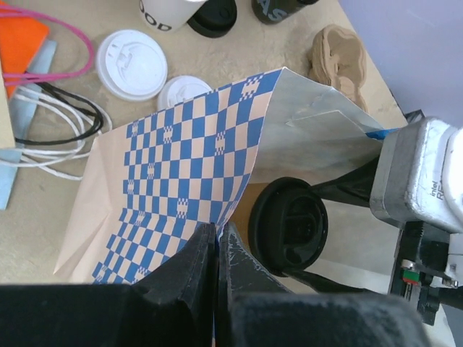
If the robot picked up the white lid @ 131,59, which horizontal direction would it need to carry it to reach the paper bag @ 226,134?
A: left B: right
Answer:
B
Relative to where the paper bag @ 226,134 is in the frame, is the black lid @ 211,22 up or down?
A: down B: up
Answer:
B
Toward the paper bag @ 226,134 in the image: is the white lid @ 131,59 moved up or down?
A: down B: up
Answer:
A
